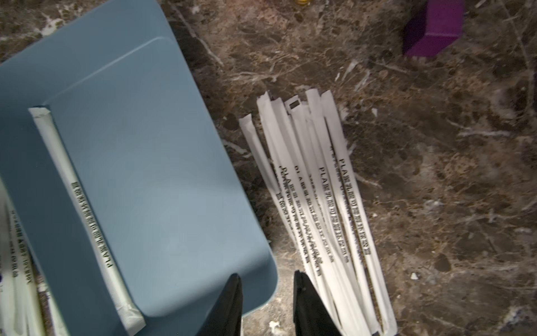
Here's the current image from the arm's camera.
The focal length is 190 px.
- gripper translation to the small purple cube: Right 14.0 cm; up 11.8 cm; forward 13.1 cm.
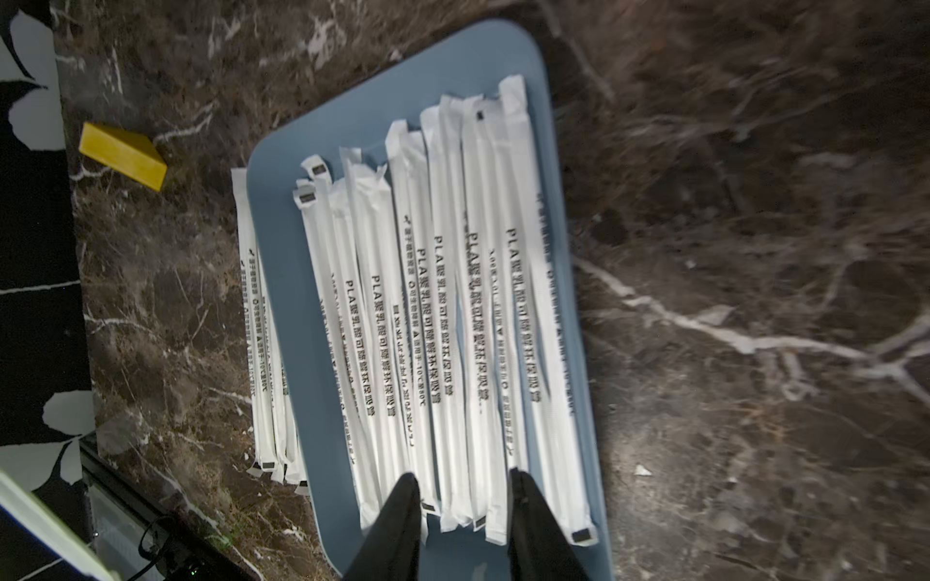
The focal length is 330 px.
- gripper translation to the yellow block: Left 30.7 cm; up 6.8 cm; forward 25.4 cm.
